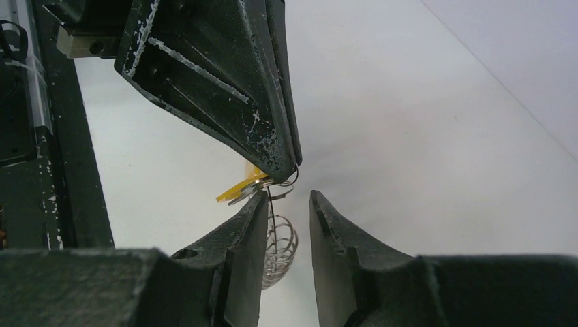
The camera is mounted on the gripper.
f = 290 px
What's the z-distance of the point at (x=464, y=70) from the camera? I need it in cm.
56.8 centimetres
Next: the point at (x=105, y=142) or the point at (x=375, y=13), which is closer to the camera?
the point at (x=105, y=142)
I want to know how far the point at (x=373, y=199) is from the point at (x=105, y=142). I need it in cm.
33.1 centimetres
